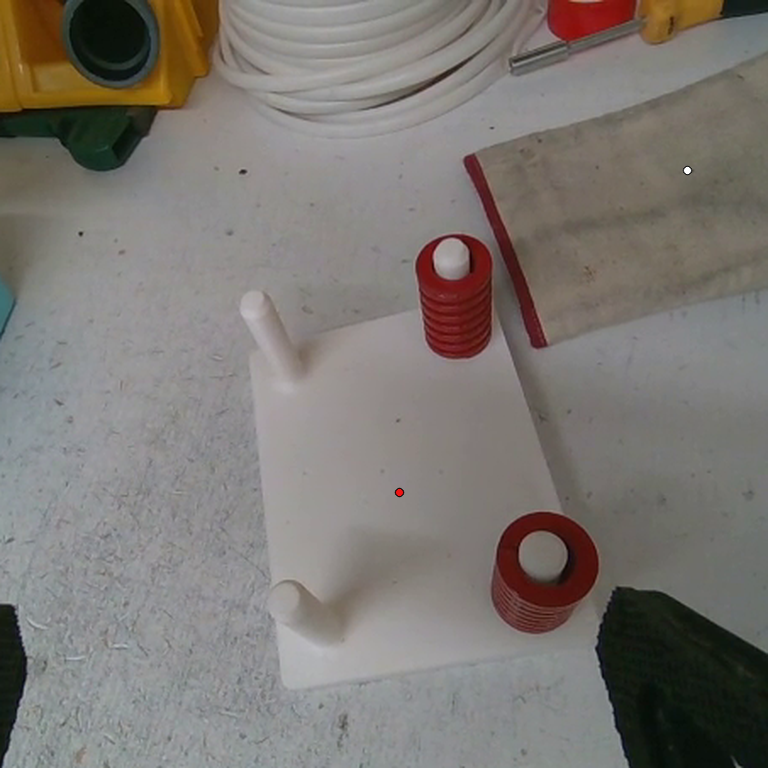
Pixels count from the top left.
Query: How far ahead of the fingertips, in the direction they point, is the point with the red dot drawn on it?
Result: 16.2 cm
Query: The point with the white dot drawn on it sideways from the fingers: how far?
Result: 18.4 cm to the right
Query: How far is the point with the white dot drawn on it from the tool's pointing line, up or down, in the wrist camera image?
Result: 3.2 cm up
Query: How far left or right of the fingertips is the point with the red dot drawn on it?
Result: 4.1 cm to the right
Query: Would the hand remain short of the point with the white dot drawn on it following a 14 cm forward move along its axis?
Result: Yes
